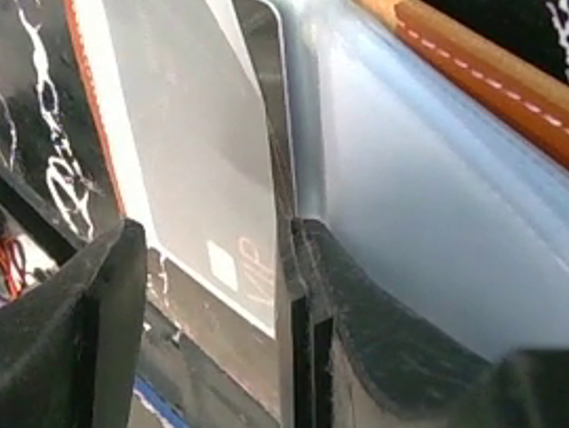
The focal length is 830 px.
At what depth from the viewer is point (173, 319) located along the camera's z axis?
268 mm

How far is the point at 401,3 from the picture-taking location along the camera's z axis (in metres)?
0.11

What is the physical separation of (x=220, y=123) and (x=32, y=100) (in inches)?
4.76

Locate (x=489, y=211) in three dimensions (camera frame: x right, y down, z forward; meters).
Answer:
(0.026, 0.000, 0.106)

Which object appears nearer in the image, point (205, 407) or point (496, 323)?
point (496, 323)

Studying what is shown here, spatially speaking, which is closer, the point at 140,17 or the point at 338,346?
the point at 338,346

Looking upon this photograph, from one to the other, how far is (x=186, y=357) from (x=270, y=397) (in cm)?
5.0

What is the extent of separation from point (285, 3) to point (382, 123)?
2.4cm

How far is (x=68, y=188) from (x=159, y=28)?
0.13m

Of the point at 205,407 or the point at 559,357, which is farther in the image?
the point at 205,407

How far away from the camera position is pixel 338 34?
117 mm

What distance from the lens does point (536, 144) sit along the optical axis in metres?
0.10

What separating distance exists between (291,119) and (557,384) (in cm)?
10.6

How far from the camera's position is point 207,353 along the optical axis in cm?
26.0

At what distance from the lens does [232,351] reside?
0.793 feet

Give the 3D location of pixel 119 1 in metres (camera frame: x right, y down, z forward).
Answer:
(-0.033, -0.042, 0.161)

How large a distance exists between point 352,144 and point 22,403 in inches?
2.81

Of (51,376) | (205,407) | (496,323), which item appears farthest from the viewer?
(205,407)

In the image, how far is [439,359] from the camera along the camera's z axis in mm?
84

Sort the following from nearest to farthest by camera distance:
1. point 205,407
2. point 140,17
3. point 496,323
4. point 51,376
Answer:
1. point 51,376
2. point 496,323
3. point 140,17
4. point 205,407

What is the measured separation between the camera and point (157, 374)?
319mm

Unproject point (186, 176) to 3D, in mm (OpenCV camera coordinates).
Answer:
(-21, -8, 180)

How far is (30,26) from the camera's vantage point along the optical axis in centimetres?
22.6
